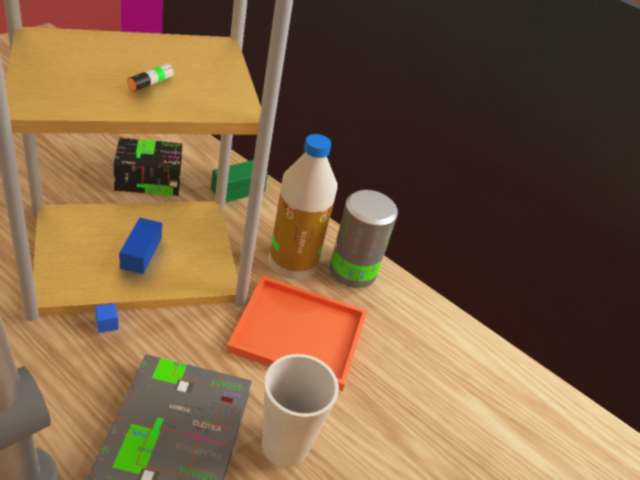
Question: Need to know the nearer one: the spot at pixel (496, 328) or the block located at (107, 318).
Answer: The block located at (107, 318).

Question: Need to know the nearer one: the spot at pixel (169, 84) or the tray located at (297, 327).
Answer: The spot at pixel (169, 84).

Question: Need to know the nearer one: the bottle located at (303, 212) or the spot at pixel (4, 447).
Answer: The spot at pixel (4, 447).

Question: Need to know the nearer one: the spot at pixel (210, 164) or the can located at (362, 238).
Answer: The can located at (362, 238).

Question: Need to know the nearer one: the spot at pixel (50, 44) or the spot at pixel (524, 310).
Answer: The spot at pixel (50, 44).

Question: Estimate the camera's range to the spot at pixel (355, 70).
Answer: 121.4 cm.

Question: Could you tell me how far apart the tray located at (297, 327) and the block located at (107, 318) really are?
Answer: 22.4 cm.

